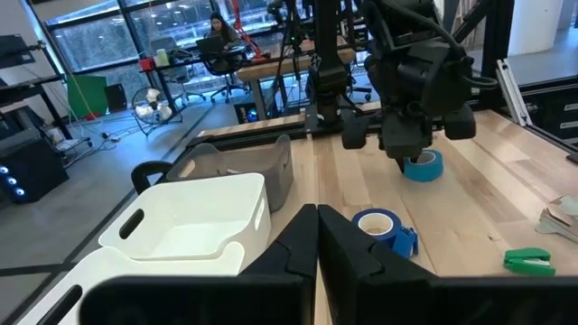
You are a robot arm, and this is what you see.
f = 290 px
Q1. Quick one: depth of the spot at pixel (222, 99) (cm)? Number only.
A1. 477.6

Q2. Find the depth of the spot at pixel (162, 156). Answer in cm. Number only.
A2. 318.0

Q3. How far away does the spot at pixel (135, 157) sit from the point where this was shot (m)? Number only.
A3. 3.320

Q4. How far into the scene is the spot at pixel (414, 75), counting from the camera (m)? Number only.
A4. 0.325

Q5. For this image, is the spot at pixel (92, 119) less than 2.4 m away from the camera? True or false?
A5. False.

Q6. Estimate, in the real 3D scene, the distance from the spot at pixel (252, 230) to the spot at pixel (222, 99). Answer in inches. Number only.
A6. 184.6

